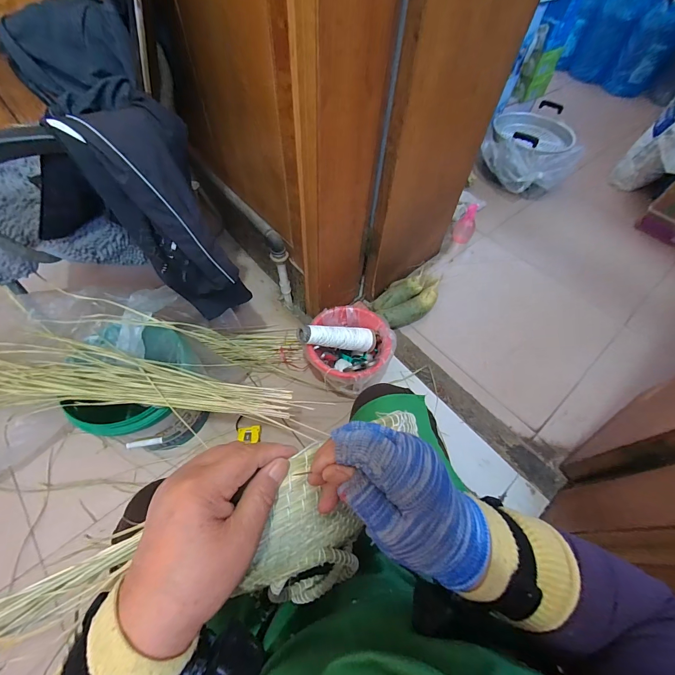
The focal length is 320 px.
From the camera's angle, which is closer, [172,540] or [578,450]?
[172,540]

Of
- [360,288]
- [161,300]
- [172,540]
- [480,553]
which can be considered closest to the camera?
[172,540]

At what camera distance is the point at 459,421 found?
0.949 metres

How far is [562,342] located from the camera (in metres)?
1.057

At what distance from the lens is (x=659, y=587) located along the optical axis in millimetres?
264

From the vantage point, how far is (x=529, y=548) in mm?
245

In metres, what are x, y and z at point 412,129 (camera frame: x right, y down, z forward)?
(0.163, -0.451, 0.703)

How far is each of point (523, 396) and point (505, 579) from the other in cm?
92.1

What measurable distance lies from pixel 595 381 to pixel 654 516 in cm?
46.6

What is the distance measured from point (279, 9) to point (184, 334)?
635 millimetres

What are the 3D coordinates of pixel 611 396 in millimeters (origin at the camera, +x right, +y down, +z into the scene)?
(828, 180, 979)

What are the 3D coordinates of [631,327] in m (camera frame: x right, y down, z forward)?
(1.031, -0.035, 1.137)

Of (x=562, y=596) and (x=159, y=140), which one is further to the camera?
(x=159, y=140)

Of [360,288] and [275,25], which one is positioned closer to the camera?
[275,25]

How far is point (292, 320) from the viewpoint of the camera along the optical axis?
43.83 inches

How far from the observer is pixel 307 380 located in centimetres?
98.3

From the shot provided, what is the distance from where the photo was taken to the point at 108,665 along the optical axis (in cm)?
16.5

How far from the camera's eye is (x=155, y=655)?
0.166 meters

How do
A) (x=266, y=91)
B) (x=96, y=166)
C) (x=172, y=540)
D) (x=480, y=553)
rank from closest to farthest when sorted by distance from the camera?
1. (x=172, y=540)
2. (x=480, y=553)
3. (x=96, y=166)
4. (x=266, y=91)

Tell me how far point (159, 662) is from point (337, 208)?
0.739 meters

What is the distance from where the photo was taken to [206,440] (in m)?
0.878

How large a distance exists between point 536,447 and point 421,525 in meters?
0.921

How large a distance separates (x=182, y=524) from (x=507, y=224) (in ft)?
5.283
